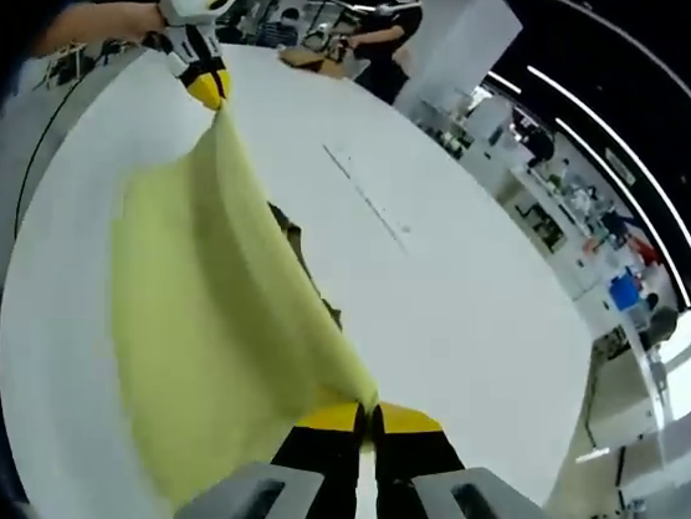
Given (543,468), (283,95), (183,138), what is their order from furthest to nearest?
(283,95)
(183,138)
(543,468)

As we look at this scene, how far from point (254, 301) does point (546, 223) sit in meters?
4.79

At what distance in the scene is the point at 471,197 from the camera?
67.7 centimetres

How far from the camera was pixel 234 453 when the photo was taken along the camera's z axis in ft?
0.42

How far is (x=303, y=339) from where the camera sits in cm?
13.9

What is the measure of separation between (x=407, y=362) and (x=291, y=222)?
21.1 cm

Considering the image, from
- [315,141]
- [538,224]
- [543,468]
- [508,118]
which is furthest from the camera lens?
[538,224]

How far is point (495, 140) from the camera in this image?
1869 millimetres

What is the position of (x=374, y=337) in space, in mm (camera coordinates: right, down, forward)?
(30, 80, 260)

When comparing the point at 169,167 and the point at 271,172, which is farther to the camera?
the point at 271,172

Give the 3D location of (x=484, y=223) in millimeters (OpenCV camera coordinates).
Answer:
(345, -96, 593)

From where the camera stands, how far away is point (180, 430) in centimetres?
12.5

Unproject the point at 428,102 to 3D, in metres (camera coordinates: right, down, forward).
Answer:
(0.830, -1.670, 2.326)

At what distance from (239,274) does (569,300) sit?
0.89 metres

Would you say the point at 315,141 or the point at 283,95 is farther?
the point at 283,95

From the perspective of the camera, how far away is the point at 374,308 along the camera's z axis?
0.937ft

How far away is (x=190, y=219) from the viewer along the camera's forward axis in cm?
22.7

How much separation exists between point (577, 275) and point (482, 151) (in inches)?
51.42

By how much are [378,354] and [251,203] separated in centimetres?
18.1

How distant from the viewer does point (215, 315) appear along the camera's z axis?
0.18 meters

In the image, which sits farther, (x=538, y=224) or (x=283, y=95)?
(x=538, y=224)

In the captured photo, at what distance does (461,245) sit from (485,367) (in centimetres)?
24.4

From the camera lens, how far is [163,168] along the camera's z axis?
26.3cm
